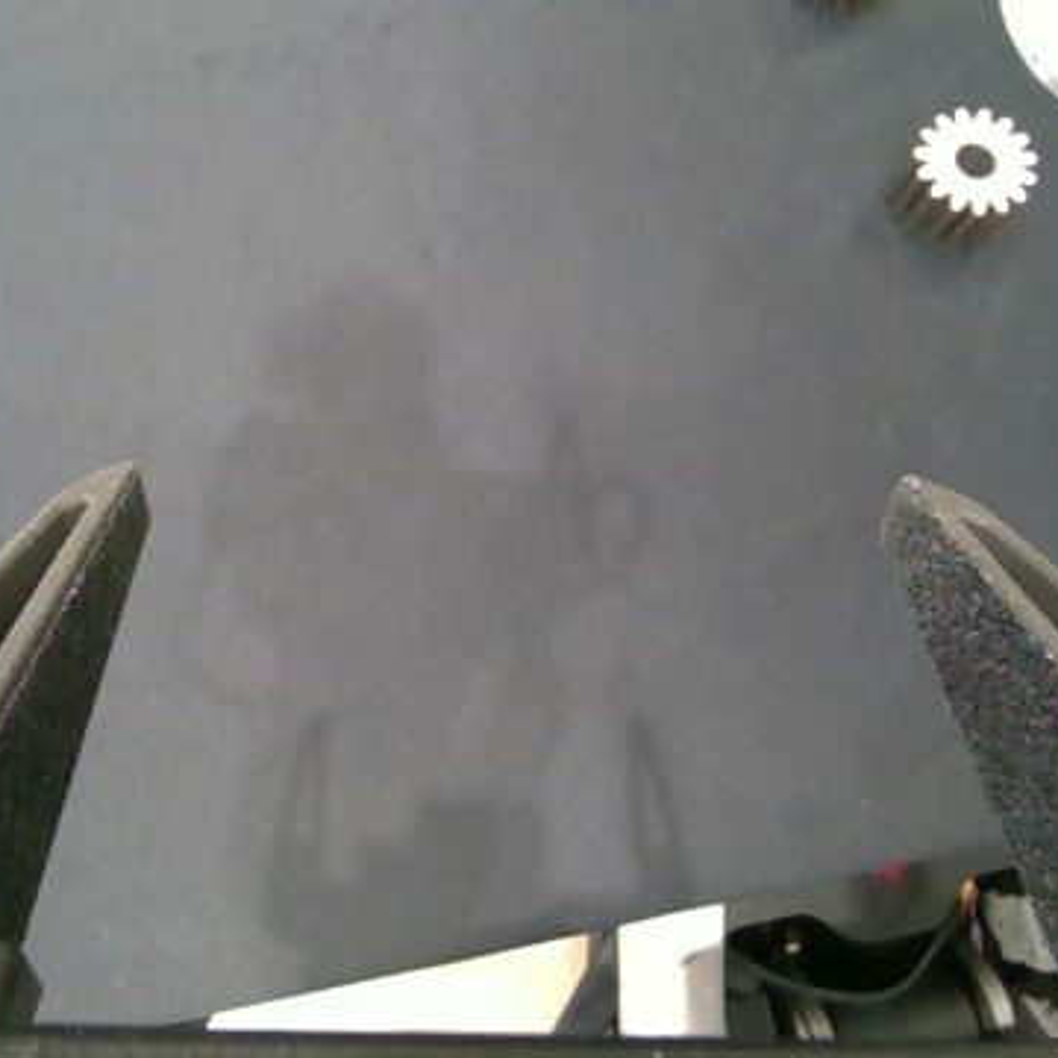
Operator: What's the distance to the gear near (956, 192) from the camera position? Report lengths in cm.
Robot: 33.0
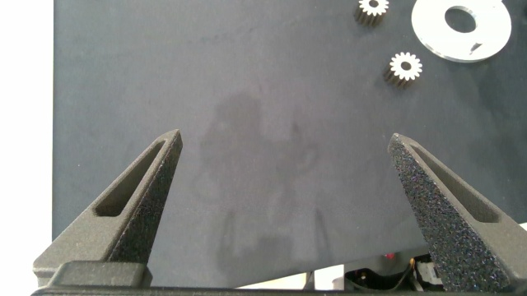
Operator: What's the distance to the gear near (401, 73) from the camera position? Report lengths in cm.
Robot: 35.1
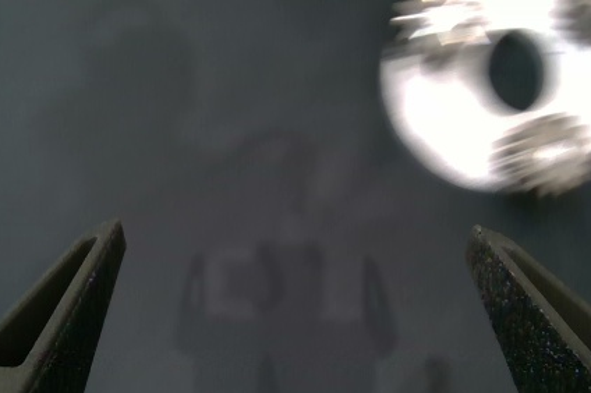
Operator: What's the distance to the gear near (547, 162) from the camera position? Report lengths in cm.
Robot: 26.3
